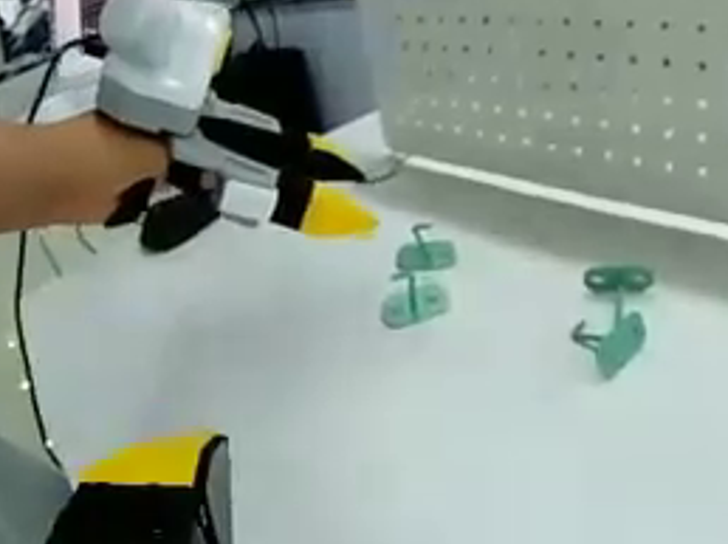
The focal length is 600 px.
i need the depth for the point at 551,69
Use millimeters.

approx. 411 millimetres

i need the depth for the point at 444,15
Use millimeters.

approx. 466 millimetres

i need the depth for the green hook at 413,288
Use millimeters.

approx. 401 millimetres

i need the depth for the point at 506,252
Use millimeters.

approx. 432 millimetres

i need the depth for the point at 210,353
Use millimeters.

approx. 419 millimetres

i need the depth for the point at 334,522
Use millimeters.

approx. 277 millimetres

